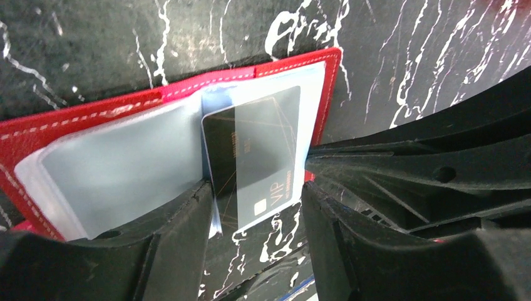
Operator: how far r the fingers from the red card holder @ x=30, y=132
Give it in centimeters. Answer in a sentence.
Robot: Measured at the fingertips, my distance to the red card holder @ x=30, y=132 is 9.9 cm.
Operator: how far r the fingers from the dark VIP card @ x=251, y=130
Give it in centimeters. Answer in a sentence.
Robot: Measured at the fingertips, my distance to the dark VIP card @ x=251, y=130 is 3.2 cm.
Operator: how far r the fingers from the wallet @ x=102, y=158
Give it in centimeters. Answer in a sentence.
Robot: Measured at the fingertips, my distance to the wallet @ x=102, y=158 is 7.6 cm.
